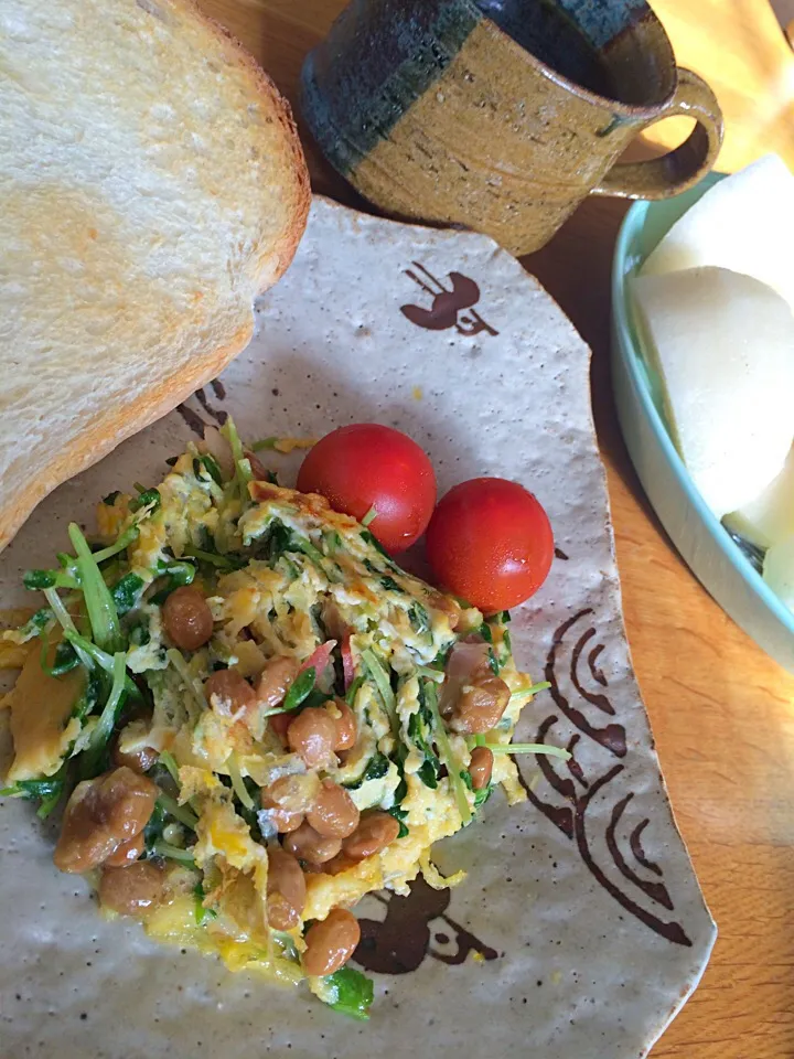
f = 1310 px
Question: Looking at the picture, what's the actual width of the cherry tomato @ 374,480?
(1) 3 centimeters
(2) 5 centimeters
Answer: 1

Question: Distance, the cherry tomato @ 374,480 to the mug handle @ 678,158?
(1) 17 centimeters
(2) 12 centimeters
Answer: 2

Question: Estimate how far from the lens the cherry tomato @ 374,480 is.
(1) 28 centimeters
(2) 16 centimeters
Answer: 1

